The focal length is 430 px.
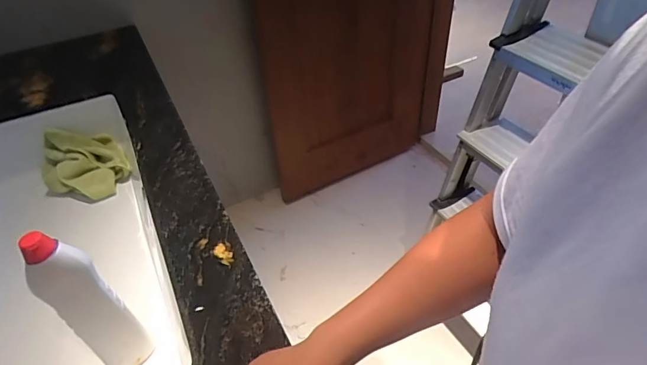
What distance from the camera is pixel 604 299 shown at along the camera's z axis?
183 millimetres

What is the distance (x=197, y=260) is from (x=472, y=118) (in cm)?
75.7

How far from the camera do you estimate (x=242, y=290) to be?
56.0cm

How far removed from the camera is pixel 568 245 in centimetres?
20.4

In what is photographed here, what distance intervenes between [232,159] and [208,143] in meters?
0.107

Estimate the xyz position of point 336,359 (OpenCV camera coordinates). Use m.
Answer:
(0.011, 0.156, 0.379)

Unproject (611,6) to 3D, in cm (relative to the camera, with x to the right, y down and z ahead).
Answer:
(60.3, -36.8, 90.1)

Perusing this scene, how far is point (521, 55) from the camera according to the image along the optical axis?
883 mm

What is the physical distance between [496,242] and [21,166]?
924 mm

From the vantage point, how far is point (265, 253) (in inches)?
62.52

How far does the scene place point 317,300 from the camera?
151.1cm

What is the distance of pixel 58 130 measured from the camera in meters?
0.934

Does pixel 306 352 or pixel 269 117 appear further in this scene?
pixel 269 117

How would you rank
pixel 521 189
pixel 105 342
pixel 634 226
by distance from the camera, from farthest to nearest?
pixel 105 342
pixel 521 189
pixel 634 226

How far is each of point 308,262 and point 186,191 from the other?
3.068 ft

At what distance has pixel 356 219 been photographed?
1710 mm

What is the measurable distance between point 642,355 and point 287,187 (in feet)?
5.525

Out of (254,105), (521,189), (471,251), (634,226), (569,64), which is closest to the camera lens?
(634,226)

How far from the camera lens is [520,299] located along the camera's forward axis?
0.215 metres

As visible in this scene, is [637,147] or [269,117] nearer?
[637,147]

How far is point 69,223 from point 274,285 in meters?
0.779

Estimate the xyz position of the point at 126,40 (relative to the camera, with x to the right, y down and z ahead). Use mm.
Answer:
(-519, -373, 1131)

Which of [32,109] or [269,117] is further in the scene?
[269,117]
